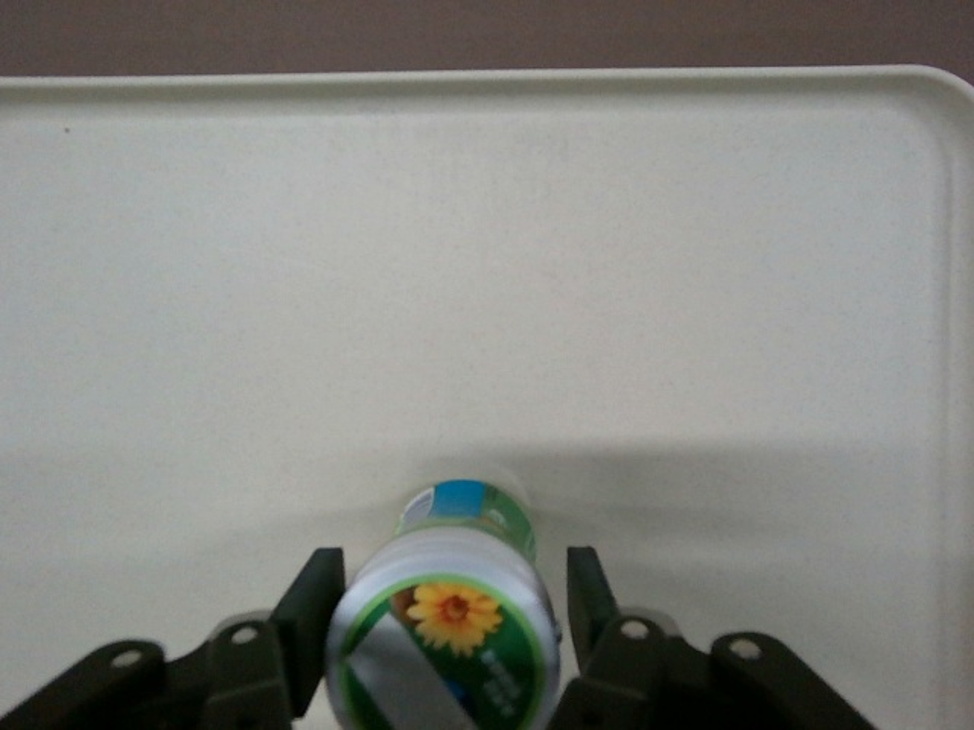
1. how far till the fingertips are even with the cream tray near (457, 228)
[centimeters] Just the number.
6.8
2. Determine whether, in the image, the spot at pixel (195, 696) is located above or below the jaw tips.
below
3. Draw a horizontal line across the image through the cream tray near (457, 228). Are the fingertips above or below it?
below
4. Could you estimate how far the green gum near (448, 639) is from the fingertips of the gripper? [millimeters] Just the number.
26
